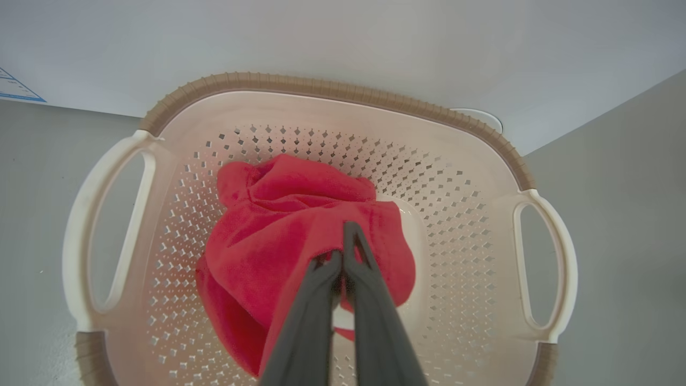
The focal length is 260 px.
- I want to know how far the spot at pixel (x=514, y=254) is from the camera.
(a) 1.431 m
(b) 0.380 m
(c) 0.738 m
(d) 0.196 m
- (d)
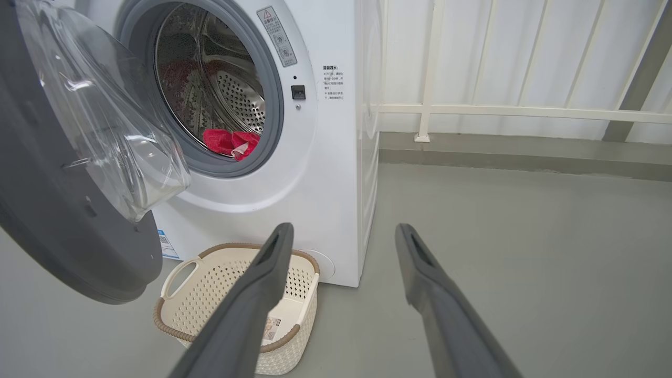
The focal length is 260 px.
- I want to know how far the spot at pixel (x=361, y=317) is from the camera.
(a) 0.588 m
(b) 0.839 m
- (a)
